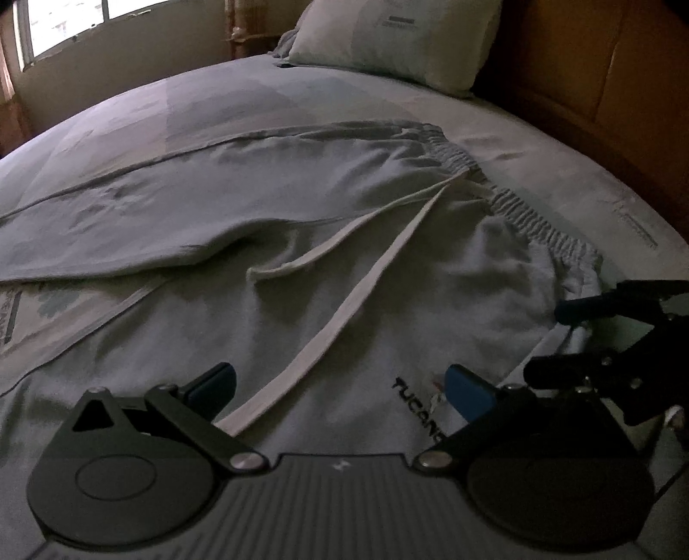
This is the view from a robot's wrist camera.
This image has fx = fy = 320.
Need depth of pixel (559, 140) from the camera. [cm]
54.1 centimeters
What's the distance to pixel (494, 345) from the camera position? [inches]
8.0 inches
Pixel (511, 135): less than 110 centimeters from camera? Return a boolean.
true
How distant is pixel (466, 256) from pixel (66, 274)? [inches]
15.3 inches
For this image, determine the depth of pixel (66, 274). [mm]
241 millimeters
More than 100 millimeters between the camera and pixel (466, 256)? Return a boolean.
true
